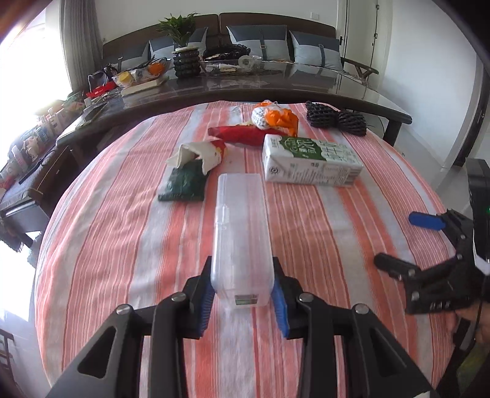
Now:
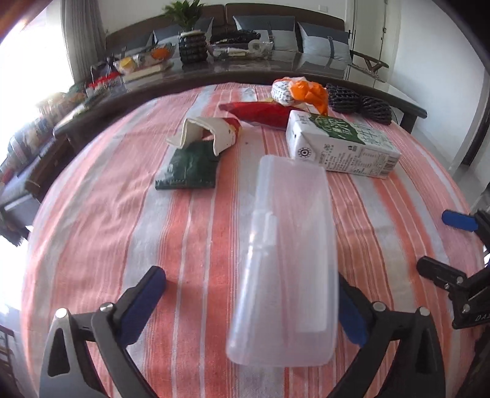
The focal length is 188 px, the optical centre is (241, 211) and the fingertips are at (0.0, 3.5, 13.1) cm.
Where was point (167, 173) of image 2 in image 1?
[167, 189]
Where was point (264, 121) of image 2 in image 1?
[245, 143]
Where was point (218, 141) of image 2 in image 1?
[206, 163]
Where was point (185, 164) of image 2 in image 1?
[181, 181]
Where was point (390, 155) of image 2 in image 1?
[352, 168]
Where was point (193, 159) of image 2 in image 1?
[187, 177]
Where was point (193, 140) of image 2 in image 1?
[187, 160]
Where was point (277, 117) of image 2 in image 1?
[256, 139]
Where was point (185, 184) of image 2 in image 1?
[181, 197]
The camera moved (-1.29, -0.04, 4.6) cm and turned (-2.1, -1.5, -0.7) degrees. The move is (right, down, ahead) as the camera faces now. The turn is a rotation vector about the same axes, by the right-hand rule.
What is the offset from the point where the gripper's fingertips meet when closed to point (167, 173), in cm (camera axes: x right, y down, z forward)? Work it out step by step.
Same point in image 1: (167, 189)
Lens distortion: small
Corrected for the turn = (167, 189) rotated by (2.1, 1.5, 0.7) degrees = (173, 181)
Disparity in y = 181 - 173 = 8 px, too small to triangulate
Estimated depth ~ 15.3 cm
Right of the camera ~ -6.4 cm
Down from the camera ~ -3.3 cm
Offset = (right, down, depth) - fingertips = (-6.4, -3.3, 15.3) - (0.0, 3.5, 13.1) = (-6.4, -6.8, 2.2) cm
Is that point where the fingertips would close? no
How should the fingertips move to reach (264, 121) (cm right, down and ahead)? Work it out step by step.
Same point in image 1: (245, 143)
Lens distortion: too large to triangulate
Estimated depth ~ 19.3 cm
Right of the camera ~ 2.5 cm
Down from the camera ~ -10.1 cm
Offset = (right, down, depth) - fingertips = (2.5, -10.1, 19.3) - (0.0, 3.5, 13.1) = (2.5, -13.6, 6.2) cm
Is that point where the fingertips would close? no
